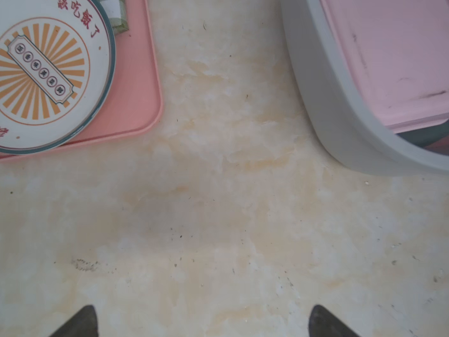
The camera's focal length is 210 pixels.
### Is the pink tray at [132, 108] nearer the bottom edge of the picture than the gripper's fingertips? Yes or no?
No.

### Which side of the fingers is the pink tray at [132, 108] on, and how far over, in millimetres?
I'd say 74mm left.

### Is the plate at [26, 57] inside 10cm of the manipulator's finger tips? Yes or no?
No

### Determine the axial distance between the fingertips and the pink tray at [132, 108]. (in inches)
About 8.0in.

